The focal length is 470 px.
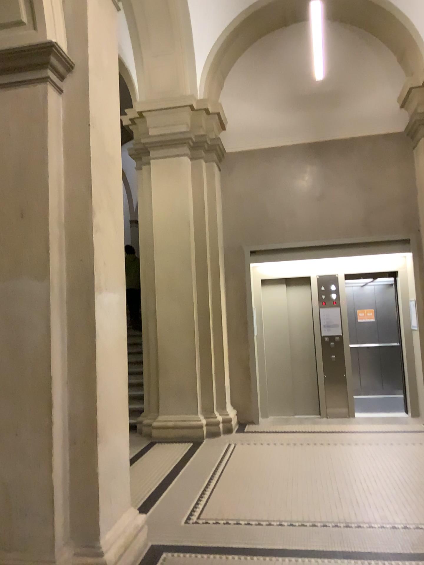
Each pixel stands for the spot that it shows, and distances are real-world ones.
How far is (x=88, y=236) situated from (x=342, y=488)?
308 centimetres

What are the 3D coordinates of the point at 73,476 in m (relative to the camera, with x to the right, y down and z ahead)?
(-0.82, 1.18, 2.77)

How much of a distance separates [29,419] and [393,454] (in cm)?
362

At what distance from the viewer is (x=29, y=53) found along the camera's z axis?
284cm

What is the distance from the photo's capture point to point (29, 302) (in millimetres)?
2744

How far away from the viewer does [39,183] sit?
2.82 m

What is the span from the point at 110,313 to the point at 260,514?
6.55 feet

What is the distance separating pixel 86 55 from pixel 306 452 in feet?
14.0

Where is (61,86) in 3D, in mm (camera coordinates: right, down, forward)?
(-913, -1165, 2869)

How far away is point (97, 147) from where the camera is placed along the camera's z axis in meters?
3.07

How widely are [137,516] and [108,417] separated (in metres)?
0.87

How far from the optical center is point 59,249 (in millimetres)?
2791

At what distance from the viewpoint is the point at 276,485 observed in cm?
424

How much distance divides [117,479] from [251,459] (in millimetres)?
2301

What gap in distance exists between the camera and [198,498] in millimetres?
4027

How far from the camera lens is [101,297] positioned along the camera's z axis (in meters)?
3.00

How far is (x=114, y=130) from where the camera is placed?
3381mm

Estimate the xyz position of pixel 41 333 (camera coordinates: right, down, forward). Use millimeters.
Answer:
(-973, 328, 2697)
